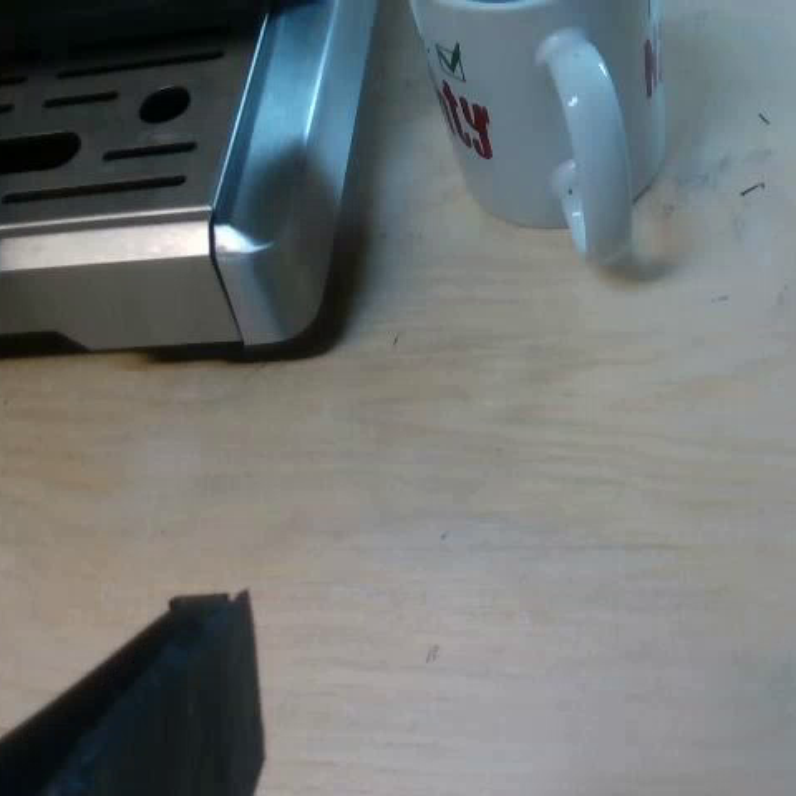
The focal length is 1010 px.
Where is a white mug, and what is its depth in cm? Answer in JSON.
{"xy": [528, 108], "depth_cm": 33.2}
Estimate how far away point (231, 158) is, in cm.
34.3
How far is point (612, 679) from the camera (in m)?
0.284
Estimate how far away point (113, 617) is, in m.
0.319
